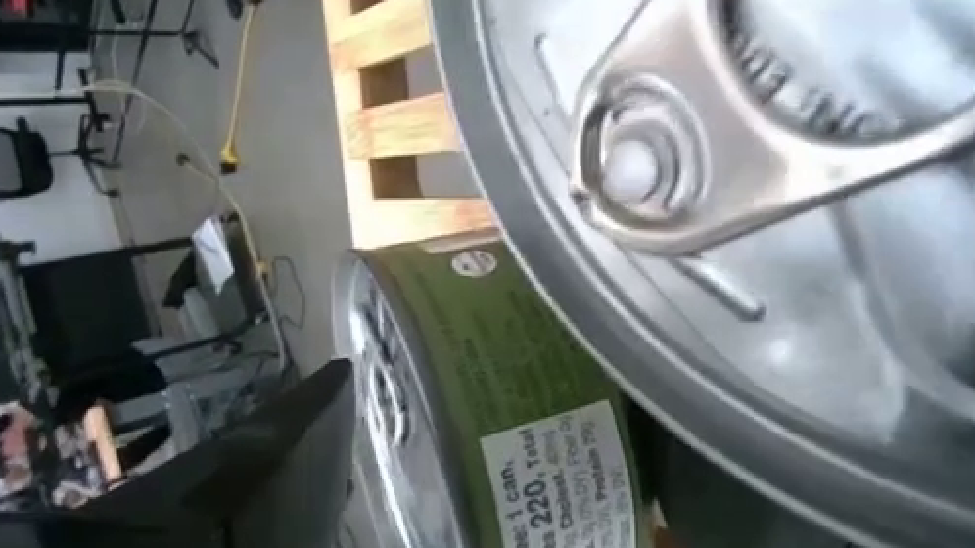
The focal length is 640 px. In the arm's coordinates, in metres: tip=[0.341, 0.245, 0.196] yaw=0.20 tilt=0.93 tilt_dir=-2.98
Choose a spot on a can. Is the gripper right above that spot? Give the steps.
Can: at (533, 470)
Spot straight below the gripper: (624, 337)
Gap right in the picture ≈ 0.014 m, ignoring height (the point only appears left of the landing spot because of the viewpoint)
Gap up in the picture ≈ -0.007 m
Picture right, in the arm's axes = (cos(yaw), sin(yaw)) = (cos(0.20), sin(0.20)) = (0.980, 0.199)
Picture up, in the arm's axes = (-sin(yaw), cos(yaw)) = (-0.199, 0.980)
Move = gap right × picture right + gap up × picture up = 0.014 × (0.980, 0.199) + (-0.007) × (-0.199, 0.980) = (0.015, -0.004) m
Goal = tip + move = (0.341, 0.245) + (0.015, -0.004) = (0.356, 0.241) m
Length of the move = √(0.015² + (-0.004)²) = 0.016 m
Lined up (within 0.02 m)? 0.016 < 0.02, so yes
